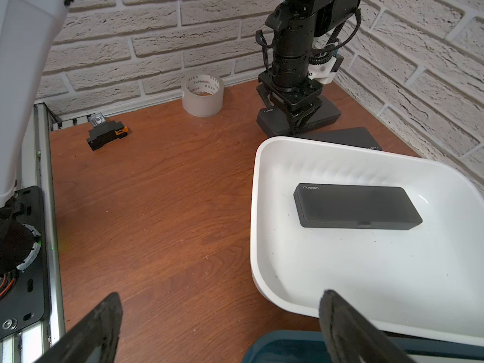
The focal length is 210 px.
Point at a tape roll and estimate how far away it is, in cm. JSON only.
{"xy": [203, 106], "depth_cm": 46.2}
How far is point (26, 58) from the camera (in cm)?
15.5
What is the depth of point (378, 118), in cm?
54.1
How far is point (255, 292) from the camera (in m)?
0.296
